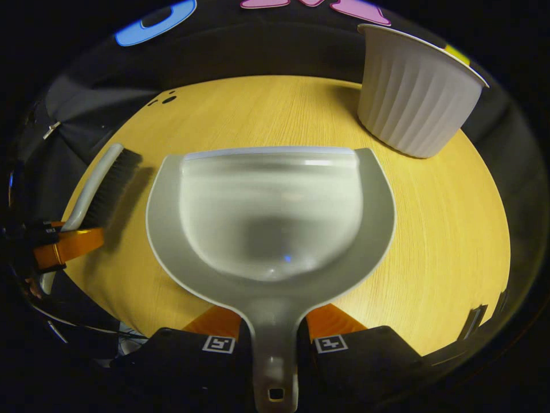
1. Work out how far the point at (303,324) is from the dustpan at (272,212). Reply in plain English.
The dustpan at (272,212) lies at a distance from the point at (303,324) of about 4.5 inches.
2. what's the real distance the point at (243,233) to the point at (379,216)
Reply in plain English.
Measured point to point, the point at (243,233) and the point at (379,216) are 5.0 inches apart.
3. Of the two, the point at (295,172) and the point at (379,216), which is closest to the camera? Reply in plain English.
In this photo, of the point at (295,172) and the point at (379,216), the one closer to the camera is the point at (379,216).
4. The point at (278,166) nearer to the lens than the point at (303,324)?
No
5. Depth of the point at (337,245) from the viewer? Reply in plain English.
Relative to the camera, the point at (337,245) sits at a depth of 6.2 inches.
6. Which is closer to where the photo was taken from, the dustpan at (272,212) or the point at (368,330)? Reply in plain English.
From the camera's viewpoint, the closer of the dustpan at (272,212) and the point at (368,330) is the point at (368,330).
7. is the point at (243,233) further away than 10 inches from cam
No
